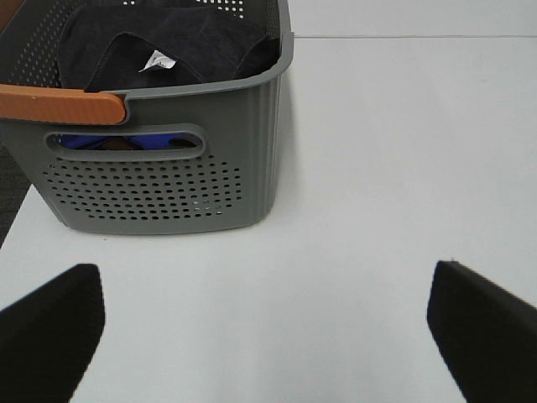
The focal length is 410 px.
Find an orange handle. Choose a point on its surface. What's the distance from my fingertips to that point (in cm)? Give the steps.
Where the fingertips would meet: at (266, 292), depth ≈ 12.1 cm
Orange handle: at (56, 105), depth ≈ 26.6 cm
Forward = object depth − fingertip depth = 26.6 − 12.1 = 14.5 cm
Right of the fingertips ≈ -13.4 cm
Down from the fingertips ≈ -8.1 cm
Total distance = √(forward² + right² + down²) = √(14.5² + (-13.4)² + (-8.1)²) = 21.3 cm
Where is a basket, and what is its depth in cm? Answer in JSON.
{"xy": [213, 185], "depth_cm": 36.1}
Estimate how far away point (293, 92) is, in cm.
58.2
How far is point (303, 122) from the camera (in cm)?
54.1
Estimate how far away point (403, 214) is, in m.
0.444
